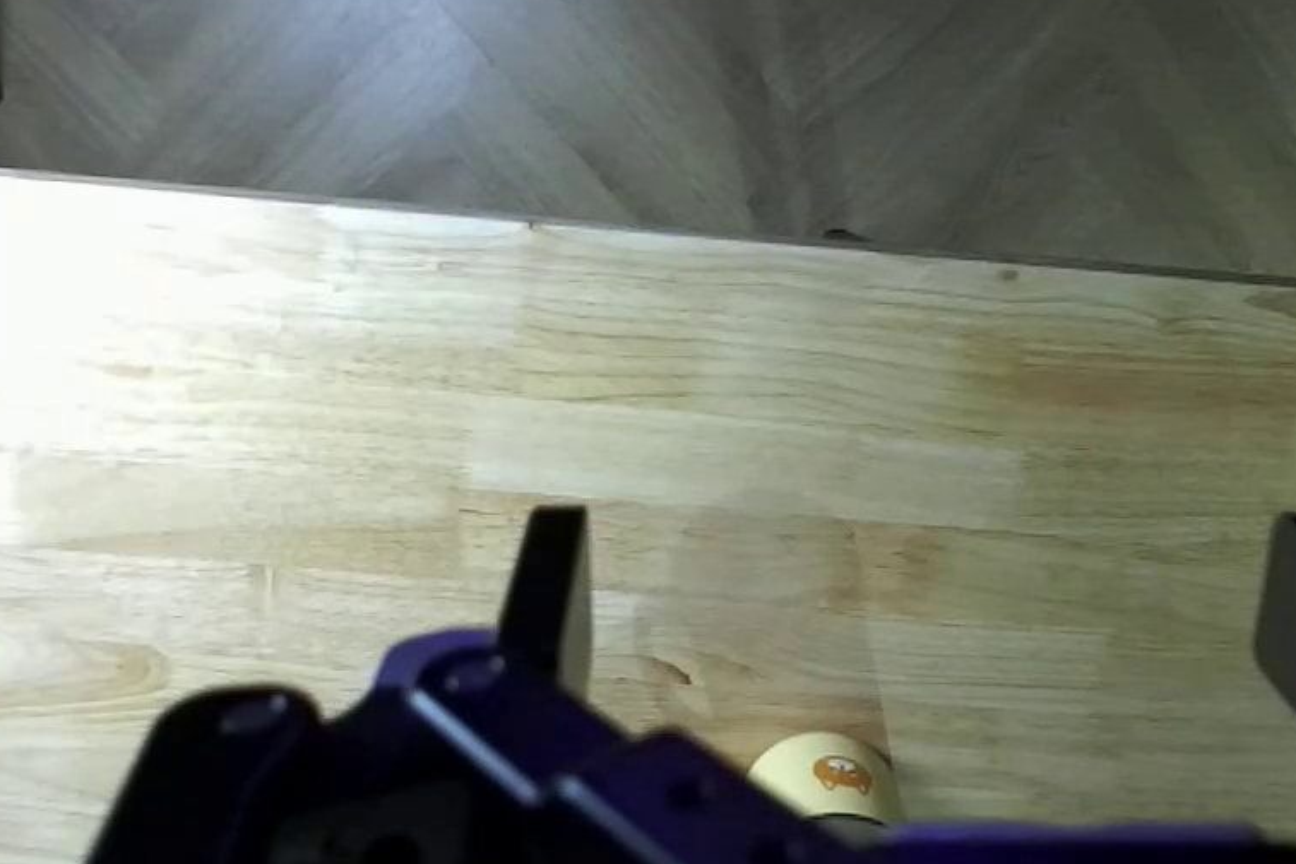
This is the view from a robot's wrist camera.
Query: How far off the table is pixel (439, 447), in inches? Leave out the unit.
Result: 0.0
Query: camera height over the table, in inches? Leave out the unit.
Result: 23.5
